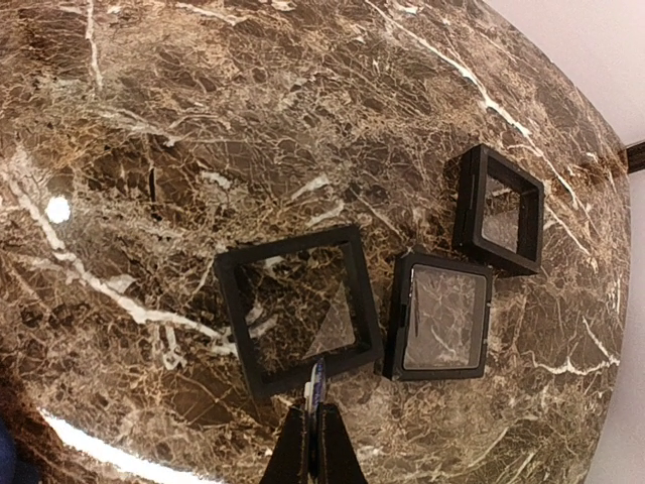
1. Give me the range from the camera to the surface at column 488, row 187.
0.215 m
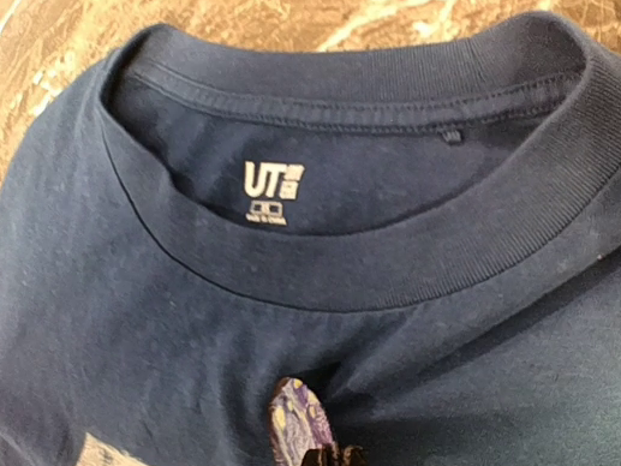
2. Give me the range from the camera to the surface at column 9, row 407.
0.188 m
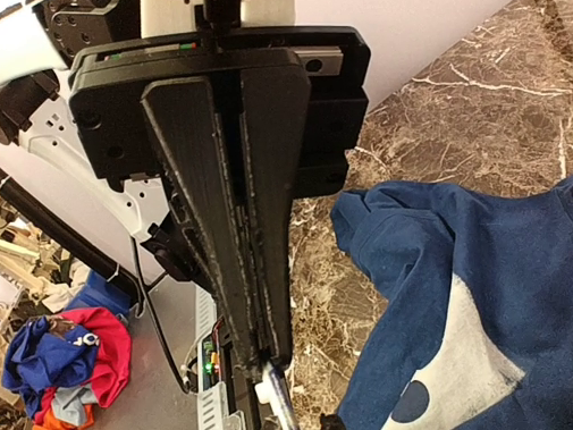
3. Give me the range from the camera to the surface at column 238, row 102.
0.108 m
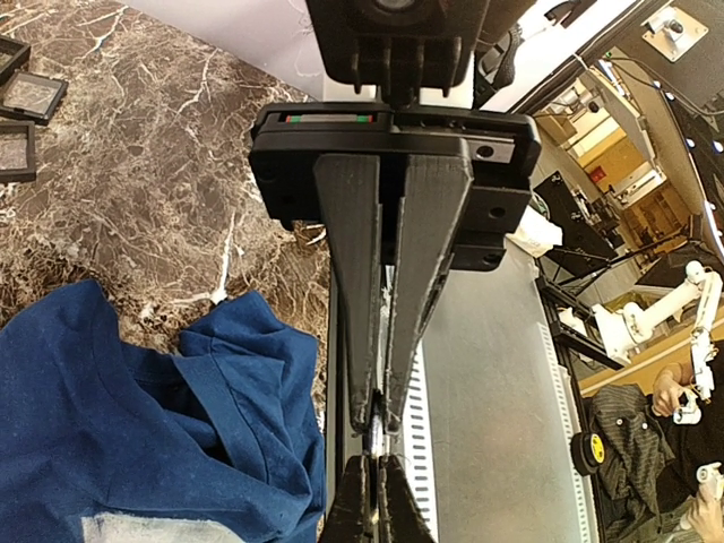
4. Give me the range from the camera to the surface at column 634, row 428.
0.615 m
